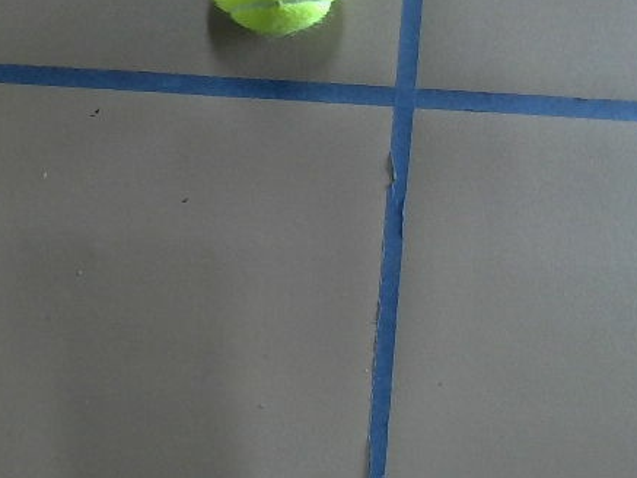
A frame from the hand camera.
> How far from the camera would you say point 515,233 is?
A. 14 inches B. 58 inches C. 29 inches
A. 14 inches
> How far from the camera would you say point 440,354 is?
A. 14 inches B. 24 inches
A. 14 inches
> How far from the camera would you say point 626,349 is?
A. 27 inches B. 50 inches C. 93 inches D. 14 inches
D. 14 inches
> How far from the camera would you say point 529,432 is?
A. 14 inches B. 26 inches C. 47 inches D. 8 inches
A. 14 inches
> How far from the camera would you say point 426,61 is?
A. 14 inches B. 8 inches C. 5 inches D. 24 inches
A. 14 inches
